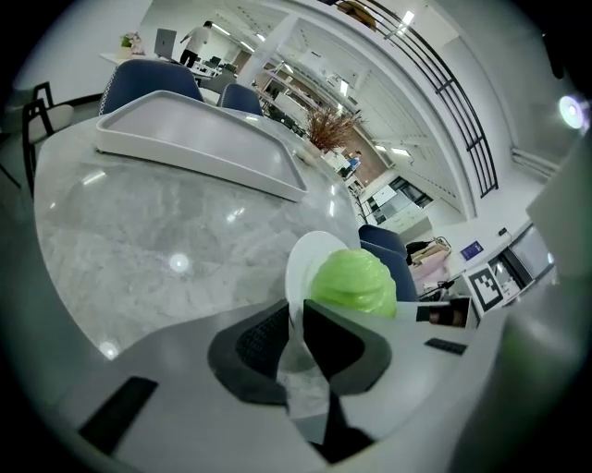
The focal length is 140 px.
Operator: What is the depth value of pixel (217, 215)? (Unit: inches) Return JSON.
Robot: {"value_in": 6.5}
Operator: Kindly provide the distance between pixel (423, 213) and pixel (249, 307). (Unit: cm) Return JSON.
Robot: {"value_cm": 422.8}
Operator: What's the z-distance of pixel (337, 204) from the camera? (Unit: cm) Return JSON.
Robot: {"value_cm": 48.9}
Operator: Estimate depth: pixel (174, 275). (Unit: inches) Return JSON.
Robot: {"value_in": 4.0}
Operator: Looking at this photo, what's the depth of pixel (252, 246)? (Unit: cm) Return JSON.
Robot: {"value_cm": 17.8}
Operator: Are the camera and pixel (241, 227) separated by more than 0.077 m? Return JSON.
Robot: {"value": true}
